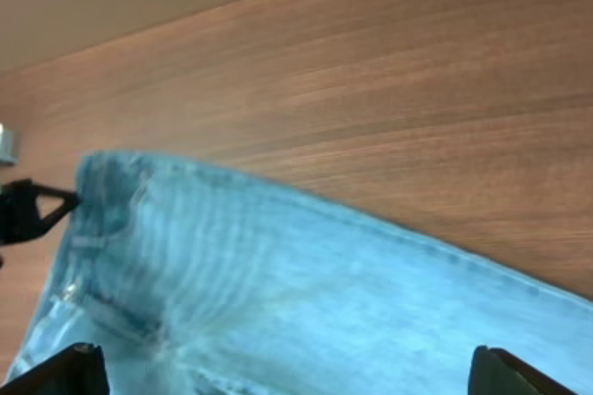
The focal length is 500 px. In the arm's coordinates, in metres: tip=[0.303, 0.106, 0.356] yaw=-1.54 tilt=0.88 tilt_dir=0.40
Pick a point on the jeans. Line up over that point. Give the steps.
Jeans: at (286, 318)
Spot straight below the gripper: (466, 378)
Gap right in the picture ≈ -0.160 m
Gap up in the picture ≈ 0.054 m
Picture right, in the arm's axes = (cos(yaw), sin(yaw)) = (cos(-1.54), sin(-1.54)) = (0.031, -1.000)
Picture up, in the arm's axes = (-sin(yaw), cos(yaw)) = (1.000, 0.031)
Move = gap right × picture right + gap up × picture up = -0.160 × (0.031, -1.000) + 0.054 × (1.000, 0.031) = (0.049, 0.162) m
Goal = tip + move = (0.303, 0.106) + (0.049, 0.162) = (0.352, 0.268) m
Length of the move = √(0.049² + 0.162²) = 0.169 m
Lined up before the move (within 0.02 m)? 0.169 ≥ 0.02, so no
